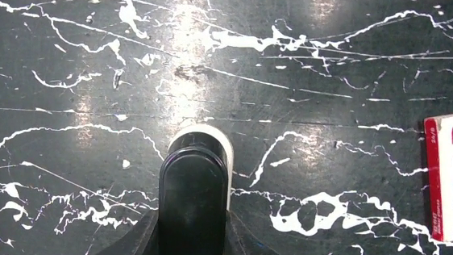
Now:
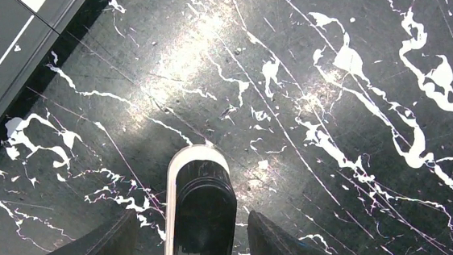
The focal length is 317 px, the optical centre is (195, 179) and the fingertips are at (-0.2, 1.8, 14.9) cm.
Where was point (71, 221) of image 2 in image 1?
out of view
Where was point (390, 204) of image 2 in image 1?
[344, 50]
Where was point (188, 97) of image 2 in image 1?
[76, 89]
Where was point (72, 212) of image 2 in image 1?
[53, 250]
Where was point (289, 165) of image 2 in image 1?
[208, 85]
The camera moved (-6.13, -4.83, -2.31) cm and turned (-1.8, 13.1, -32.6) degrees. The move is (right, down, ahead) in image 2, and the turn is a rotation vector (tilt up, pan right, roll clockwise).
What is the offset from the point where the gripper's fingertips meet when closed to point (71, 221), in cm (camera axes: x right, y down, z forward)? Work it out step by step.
Match in image 1: out of view, so can't triangulate
Depth by eye ~ 19.4 cm
Right of the camera = (x - centre x) * depth / focal length = (71 - 195) * 19.4 / 317 = -7.6 cm
Down from the camera = (y - centre y) * depth / focal length = (221 - 179) * 19.4 / 317 = 2.6 cm
Offset = (right, down, depth) - fingertips = (-7.6, 2.6, 19.4) - (-0.2, 1.8, 14.9) = (-7.4, 0.8, 4.5) cm
Would the fingertips close on that exact spot? no
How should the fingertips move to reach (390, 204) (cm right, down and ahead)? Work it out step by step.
Match in image 1: (344, 50)
Lens distortion: small
Without the rotation = (344, 50) rotated by (1.8, -13.1, 32.6) degrees = (310, 125)
Shift in x = 310 - 390 = -80 px
Pixels from centre = 310 - 195 = 115 px
Depth = (focal length * move right - pixels from centre * move ahead) / shift = (317 * (-6.13) - 115 * (-2.31)) / (-80) = (-1943.21 - (-265.65)) / (-80) = -1677.56 / (-80) = 21.0 cm
Right of the camera ~ 13.1 cm
Down from the camera ~ 1.7 cm
Offset = (right, down, depth) - fingertips = (13.1, 1.7, 21.0) - (-0.2, 1.8, 14.9) = (13.3, -0.1, 6.1) cm
Would the fingertips close on that exact spot? no
